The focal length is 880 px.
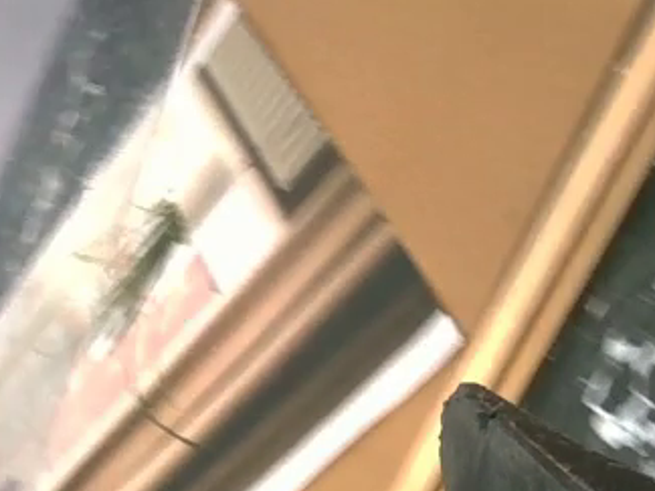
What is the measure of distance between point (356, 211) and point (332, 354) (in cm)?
7.4

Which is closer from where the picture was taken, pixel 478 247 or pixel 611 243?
pixel 611 243

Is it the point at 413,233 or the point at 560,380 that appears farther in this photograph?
the point at 413,233

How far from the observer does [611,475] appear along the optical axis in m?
0.102

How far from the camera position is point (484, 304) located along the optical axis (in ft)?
1.267

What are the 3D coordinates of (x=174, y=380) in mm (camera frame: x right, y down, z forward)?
(-90, 79, 503)

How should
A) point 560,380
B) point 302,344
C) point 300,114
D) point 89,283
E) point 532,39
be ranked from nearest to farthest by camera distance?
point 560,380 → point 532,39 → point 302,344 → point 300,114 → point 89,283

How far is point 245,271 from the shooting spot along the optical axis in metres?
0.491

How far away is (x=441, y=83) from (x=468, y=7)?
0.041 metres

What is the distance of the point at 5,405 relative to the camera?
61.8 cm

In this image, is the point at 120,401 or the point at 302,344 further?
the point at 120,401

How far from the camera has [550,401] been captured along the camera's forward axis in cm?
35.8

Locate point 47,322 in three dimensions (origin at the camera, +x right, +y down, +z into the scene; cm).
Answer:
(-20.3, 5.5, 61.4)

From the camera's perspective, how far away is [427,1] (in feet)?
1.525

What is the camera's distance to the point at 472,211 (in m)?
0.406

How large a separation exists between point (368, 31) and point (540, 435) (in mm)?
396

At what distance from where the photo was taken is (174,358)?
1.669ft

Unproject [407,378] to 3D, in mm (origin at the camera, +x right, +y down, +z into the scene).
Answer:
(35, 61, 399)

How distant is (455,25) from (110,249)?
0.274 meters

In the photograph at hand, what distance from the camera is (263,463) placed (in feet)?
1.438

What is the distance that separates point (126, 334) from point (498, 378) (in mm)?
268

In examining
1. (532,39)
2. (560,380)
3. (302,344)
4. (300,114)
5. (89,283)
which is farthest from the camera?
(89,283)

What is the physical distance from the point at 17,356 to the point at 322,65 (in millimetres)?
319
